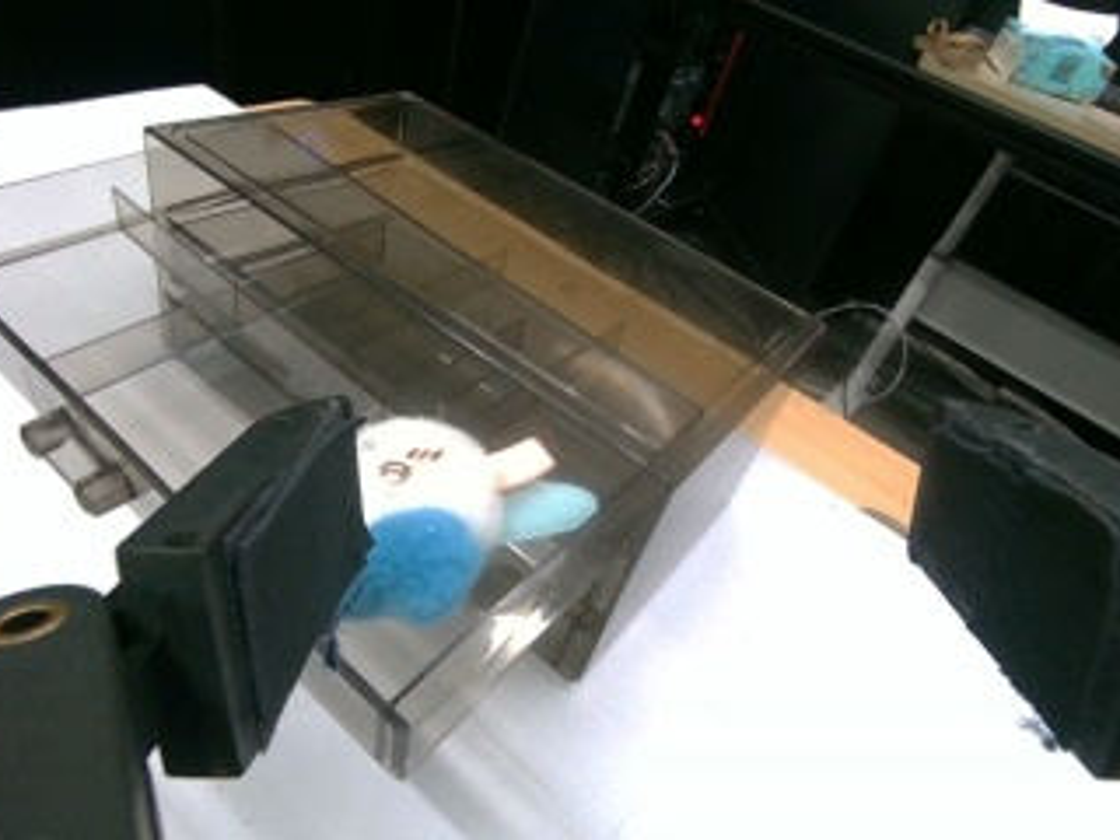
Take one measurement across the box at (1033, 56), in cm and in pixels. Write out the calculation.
Physical span ≈ 16.0 cm
Edge pixels: (992, 43), (1108, 82)
Span in the image = √((1108 − 992)² + (82 − 43)²) = 122 px
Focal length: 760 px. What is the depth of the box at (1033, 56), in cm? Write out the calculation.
Depth = focal length × physical span ÷ span in the image = 760 × 16.0 ÷ 122 = 99.7 cm
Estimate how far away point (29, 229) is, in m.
0.26
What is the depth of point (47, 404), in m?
0.20
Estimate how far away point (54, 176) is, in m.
0.26
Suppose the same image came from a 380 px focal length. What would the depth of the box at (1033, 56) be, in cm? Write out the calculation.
Depth = focal length × physical span ÷ span in the image = 380 × 16.0 ÷ 122 = 49.8 cm
